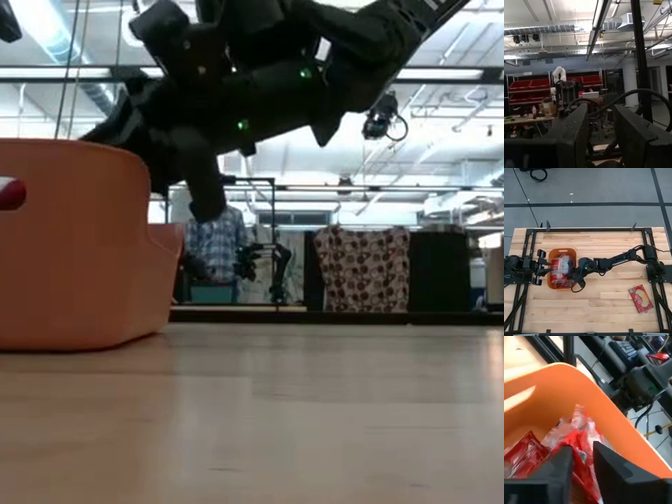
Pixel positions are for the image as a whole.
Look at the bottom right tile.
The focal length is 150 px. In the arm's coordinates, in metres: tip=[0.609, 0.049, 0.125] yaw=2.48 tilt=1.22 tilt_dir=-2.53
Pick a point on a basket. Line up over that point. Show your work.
Basket: pixel (561, 382)
Going straight down, the gripper lands at: (511, 491)
Gap right in the image ~ -0.011 m, ignoring height (the point only appears right of the landing spot because of the viewpoint)
Gap up in the image ~ 0.099 m
Image right, in the arm's axes = (cos(yaw), sin(yaw)) = (cos(2.48), sin(2.48)) = (-0.789, 0.614)
Image up, in the arm's axes = (-sin(yaw), cos(yaw)) = (-0.614, -0.789)
Move = gap right * image right + gap up * image up = -0.011 * (-0.789, 0.614) + 0.099 * (-0.614, -0.789) = (-0.052, -0.085) m
New position = tip + move = (0.609, 0.049) + (-0.052, -0.085) = (0.557, -0.036) m
Length of the move = sqrt((-0.052)**2 + (-0.085)**2) = 0.100 m
Lined up already (within 0.02 m)? 0.100 >= 0.02, so no
